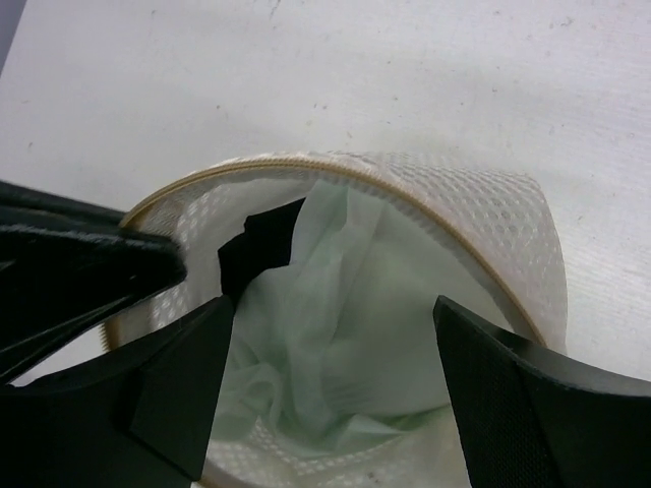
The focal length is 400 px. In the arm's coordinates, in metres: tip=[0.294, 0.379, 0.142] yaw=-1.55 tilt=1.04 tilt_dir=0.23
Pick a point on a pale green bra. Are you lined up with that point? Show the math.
Pale green bra: at (356, 336)
Where the gripper would land, going straight down: (396, 300)
Error right in the image ≈ 0.006 m (measured parallel to the ground, though from here the point appears left of the landing spot)
Error up in the image ≈ -0.015 m
Image right, in the arm's axes = (cos(yaw), sin(yaw)) = (cos(-1.55), sin(-1.55)) = (0.021, -1.000)
Image up, in the arm's axes = (-sin(yaw), cos(yaw)) = (1.000, 0.021)
Move = error right × image right + error up × image up = 0.006 × (0.021, -1.000) + (-0.015) × (1.000, 0.021) = (-0.015, -0.006) m
Goal = tip + move = (0.294, 0.379) + (-0.015, -0.006) = (0.279, 0.373) m
Length of the move = √((-0.015)² + (-0.006)²) = 0.016 m
Lined up (within 0.02 m)? 0.016 < 0.02, so yes
